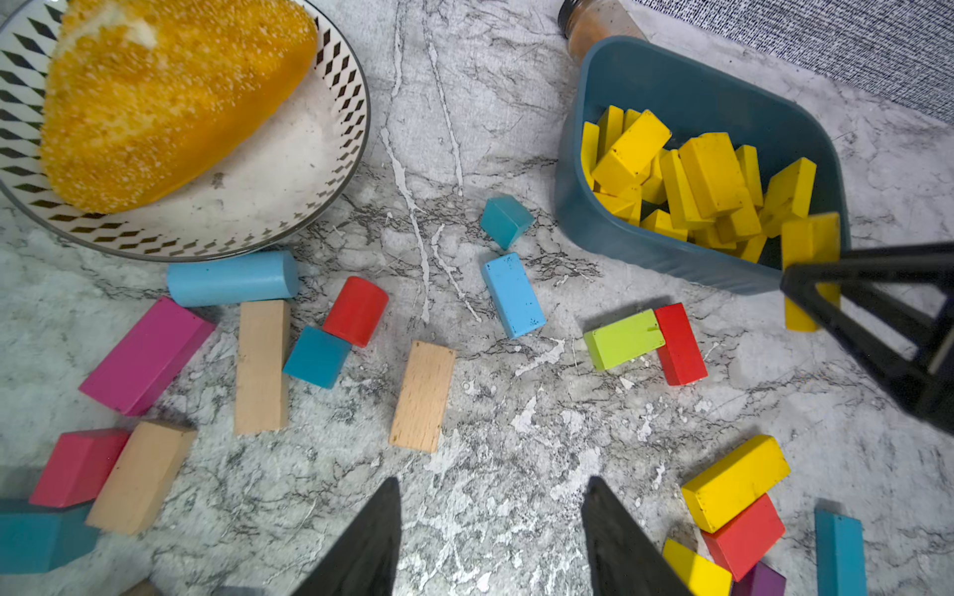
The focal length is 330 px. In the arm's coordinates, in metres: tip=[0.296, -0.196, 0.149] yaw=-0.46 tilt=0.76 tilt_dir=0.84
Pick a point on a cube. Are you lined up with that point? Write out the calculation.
Cube: at (319, 354)
Spot straight below the gripper: (442, 442)
Error right in the image ≈ -0.076 m
Error up in the image ≈ 0.048 m
Image right, in the arm's axes = (cos(yaw), sin(yaw)) = (cos(-0.46), sin(-0.46)) = (0.896, -0.444)
Image up, in the arm's axes = (-sin(yaw), cos(yaw)) = (0.444, 0.896)
Move = error right · image right + error up · image up = -0.076 · (0.896, -0.444) + 0.048 · (0.444, 0.896) = (-0.047, 0.077) m
Target = tip + move = (0.296, -0.196) + (-0.047, 0.077) = (0.249, -0.119) m
Distance to move = √((-0.047)² + 0.077²) = 0.090 m
Lined up (within 0.02 m)? 0.090 ≥ 0.02, so no
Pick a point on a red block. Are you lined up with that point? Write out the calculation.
Red block: at (359, 307)
Spot straight below the gripper: (442, 442)
Error right in the image ≈ -0.054 m
Error up in the image ≈ 0.076 m
Image right, in the arm's axes = (cos(yaw), sin(yaw)) = (cos(-0.46), sin(-0.46)) = (0.896, -0.444)
Image up, in the arm's axes = (-sin(yaw), cos(yaw)) = (0.444, 0.896)
Move = error right · image right + error up · image up = -0.054 · (0.896, -0.444) + 0.076 · (0.444, 0.896) = (-0.015, 0.092) m
Target = tip + move = (0.296, -0.196) + (-0.015, 0.092) = (0.281, -0.104) m
Distance to move = √((-0.015)² + 0.092²) = 0.093 m
Lined up (within 0.02 m)? 0.093 ≥ 0.02, so no
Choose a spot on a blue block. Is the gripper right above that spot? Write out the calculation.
Blue block: at (505, 276)
Spot straight below the gripper: (442, 442)
Error right in the image ≈ 0.044 m
Error up in the image ≈ 0.104 m
Image right, in the arm's axes = (cos(yaw), sin(yaw)) = (cos(-0.46), sin(-0.46)) = (0.896, -0.444)
Image up, in the arm's axes = (-sin(yaw), cos(yaw)) = (0.444, 0.896)
Move = error right · image right + error up · image up = 0.044 · (0.896, -0.444) + 0.104 · (0.444, 0.896) = (0.086, 0.074) m
Target = tip + move = (0.296, -0.196) + (0.086, 0.074) = (0.382, -0.122) m
Distance to move = √(0.086² + 0.074²) = 0.113 m
Lined up (within 0.02 m)? 0.113 ≥ 0.02, so no
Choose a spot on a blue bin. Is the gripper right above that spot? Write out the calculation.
Blue bin: at (634, 75)
Spot straight below the gripper: (442, 442)
Error right in the image ≈ 0.149 m
Error up in the image ≈ 0.268 m
Image right, in the arm's axes = (cos(yaw), sin(yaw)) = (cos(-0.46), sin(-0.46)) = (0.896, -0.444)
Image up, in the arm's axes = (-sin(yaw), cos(yaw)) = (0.444, 0.896)
Move = error right · image right + error up · image up = 0.149 · (0.896, -0.444) + 0.268 · (0.444, 0.896) = (0.252, 0.174) m
Target = tip + move = (0.296, -0.196) + (0.252, 0.174) = (0.548, -0.022) m
Distance to move = √(0.252² + 0.174²) = 0.306 m
Lined up (within 0.02 m)? 0.306 ≥ 0.02, so no
